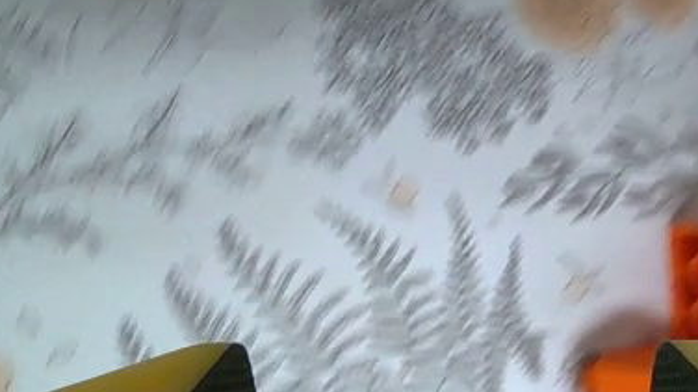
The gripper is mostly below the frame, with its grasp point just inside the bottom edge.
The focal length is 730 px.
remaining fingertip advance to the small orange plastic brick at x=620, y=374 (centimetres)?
Roughly 10.8 centimeters.
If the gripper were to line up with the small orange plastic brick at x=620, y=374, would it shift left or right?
It's right for the small orange plastic brick at x=620, y=374.
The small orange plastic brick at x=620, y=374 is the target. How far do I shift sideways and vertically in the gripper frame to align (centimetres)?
The sideways and vertical offset from the gripper's axis to the small orange plastic brick at x=620, y=374 is 5.8 centimeters to the right and 11.1 centimeters down.
